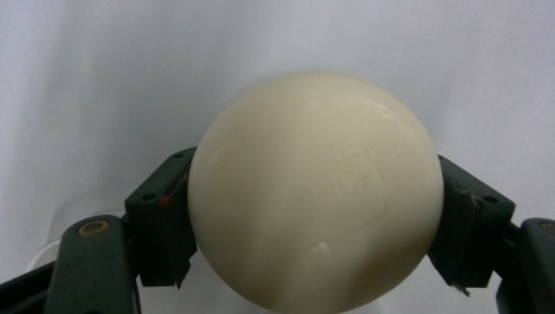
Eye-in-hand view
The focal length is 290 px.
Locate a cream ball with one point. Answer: column 314, row 190
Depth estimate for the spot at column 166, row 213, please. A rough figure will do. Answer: 0.07 m.
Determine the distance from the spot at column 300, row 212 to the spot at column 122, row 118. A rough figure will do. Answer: 0.08 m.
